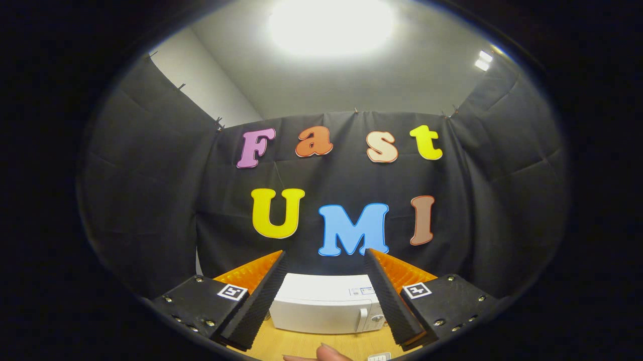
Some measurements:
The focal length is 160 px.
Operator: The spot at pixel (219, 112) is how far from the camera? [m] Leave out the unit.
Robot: 1.506
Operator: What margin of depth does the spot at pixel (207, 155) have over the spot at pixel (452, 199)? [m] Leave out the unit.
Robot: 0.266
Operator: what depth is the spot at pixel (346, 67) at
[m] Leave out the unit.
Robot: 1.536
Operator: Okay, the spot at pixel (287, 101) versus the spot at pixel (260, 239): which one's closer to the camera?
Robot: spot at pixel (260, 239)
